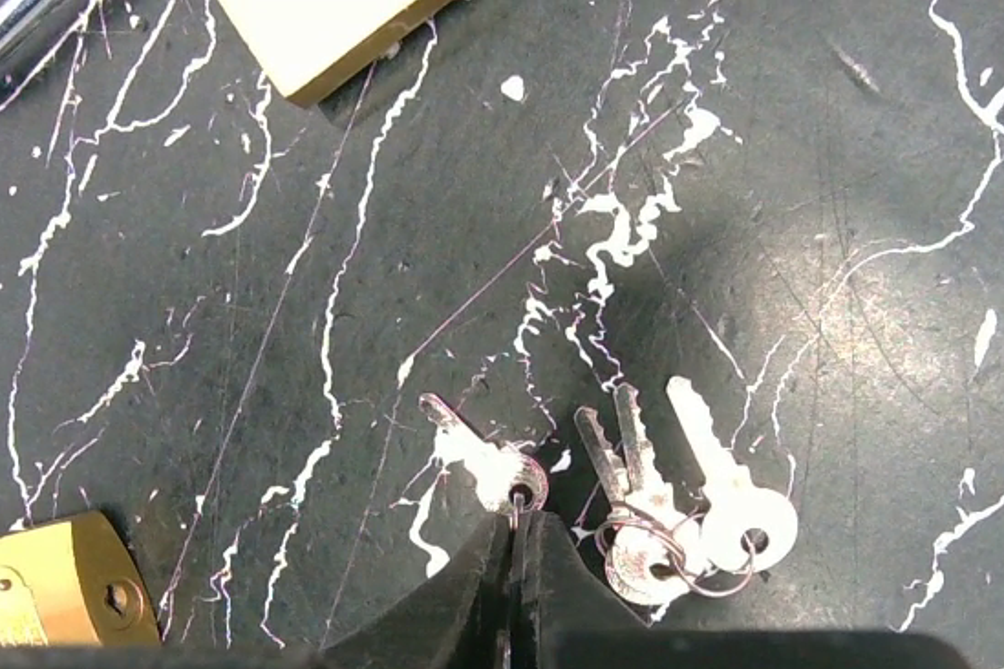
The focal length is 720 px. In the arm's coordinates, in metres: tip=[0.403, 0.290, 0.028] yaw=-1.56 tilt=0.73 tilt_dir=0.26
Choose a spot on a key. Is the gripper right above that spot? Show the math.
Key: at (489, 465)
Where the gripper would land: (525, 511)
Offset right in the picture ≈ -0.008 m
Offset up in the picture ≈ 0.011 m
Picture right, in the arm's axes = (cos(yaw), sin(yaw)) = (cos(-1.56), sin(-1.56)) = (0.011, -1.000)
Picture up, in the arm's axes = (-sin(yaw), cos(yaw)) = (1.000, 0.011)
Move = offset right × picture right + offset up × picture up = -0.008 × (0.011, -1.000) + 0.011 × (1.000, 0.011) = (0.011, 0.008) m
Target = tip + move = (0.403, 0.290) + (0.011, 0.008) = (0.414, 0.298) m
Distance to move = √(0.011² + 0.008²) = 0.014 m
Lined up (within 0.02 m)? 0.014 < 0.02, so yes
